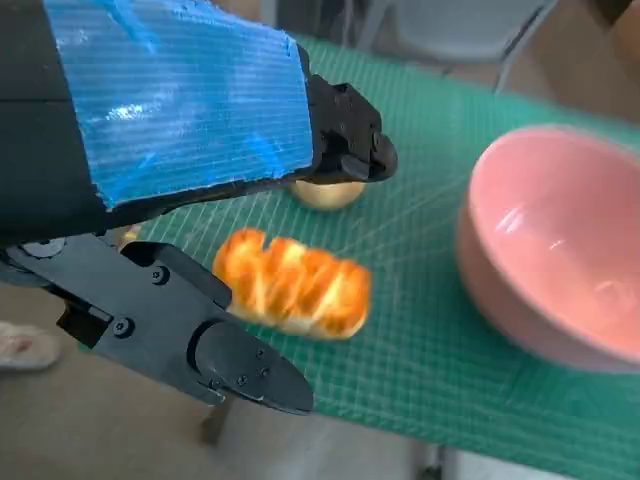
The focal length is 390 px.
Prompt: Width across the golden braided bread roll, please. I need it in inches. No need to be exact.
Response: 2 inches

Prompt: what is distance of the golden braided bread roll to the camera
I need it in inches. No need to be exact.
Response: 9 inches

